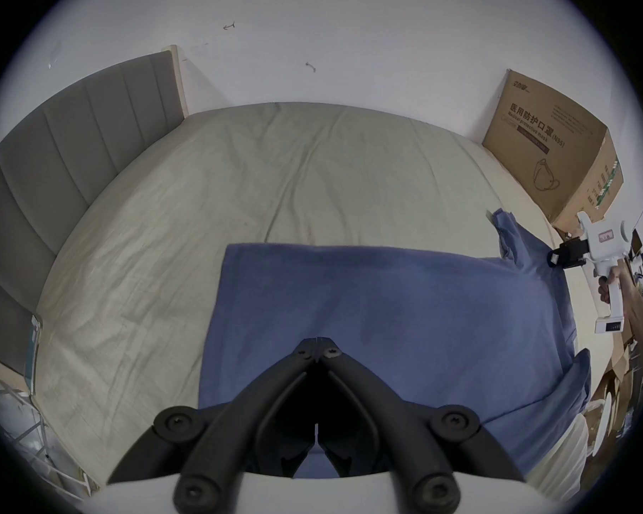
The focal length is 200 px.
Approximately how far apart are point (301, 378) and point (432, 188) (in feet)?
1.350

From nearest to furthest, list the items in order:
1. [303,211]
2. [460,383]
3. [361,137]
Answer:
[460,383] < [303,211] < [361,137]

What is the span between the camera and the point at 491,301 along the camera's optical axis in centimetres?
22.0

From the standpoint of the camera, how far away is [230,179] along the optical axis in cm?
32.0

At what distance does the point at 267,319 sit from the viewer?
187mm

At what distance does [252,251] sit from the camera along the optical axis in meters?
0.233

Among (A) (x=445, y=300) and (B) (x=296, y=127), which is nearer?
(A) (x=445, y=300)

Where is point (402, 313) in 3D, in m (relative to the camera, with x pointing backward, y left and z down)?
(-0.206, -0.090, 0.062)

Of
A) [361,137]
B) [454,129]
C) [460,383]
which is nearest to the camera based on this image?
[460,383]

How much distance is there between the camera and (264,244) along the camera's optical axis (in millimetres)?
239

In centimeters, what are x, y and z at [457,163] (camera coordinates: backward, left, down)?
(-46.9, -40.3, -27.4)

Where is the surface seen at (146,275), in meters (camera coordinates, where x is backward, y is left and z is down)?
(-0.200, 0.230, 0.024)

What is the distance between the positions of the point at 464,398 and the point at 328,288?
0.667 feet

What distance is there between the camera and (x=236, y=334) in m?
0.175

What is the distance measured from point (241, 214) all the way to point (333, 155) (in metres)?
0.239

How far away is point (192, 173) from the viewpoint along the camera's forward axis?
33.4cm

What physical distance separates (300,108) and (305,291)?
726mm

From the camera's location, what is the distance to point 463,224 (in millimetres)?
305

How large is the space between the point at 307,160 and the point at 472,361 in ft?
1.380

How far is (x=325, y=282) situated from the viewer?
8.56 inches

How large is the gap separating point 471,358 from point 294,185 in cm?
35.1

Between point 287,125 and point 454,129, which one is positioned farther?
point 454,129

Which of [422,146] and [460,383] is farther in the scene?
[422,146]
